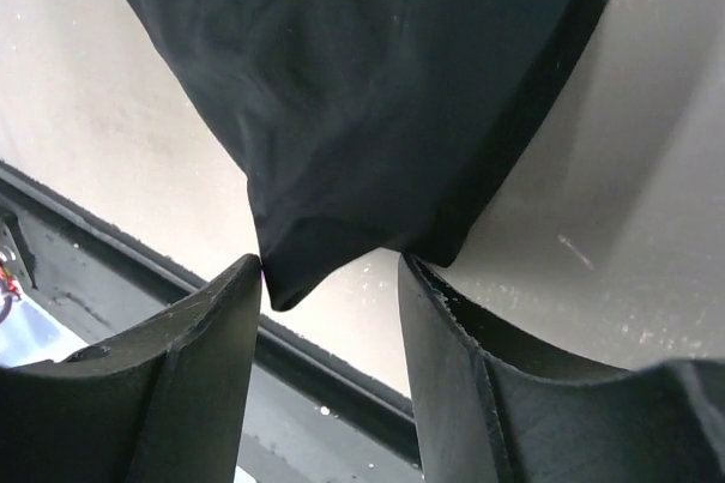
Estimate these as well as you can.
**Estimate depth: the dark fabric at pixel (374, 56).
a) 35 cm
b) 21 cm
c) 12 cm**
c) 12 cm

**The dark fabric at pixel (374, 56) is on the left or the right of the end effector?
a) right
b) left**
a) right

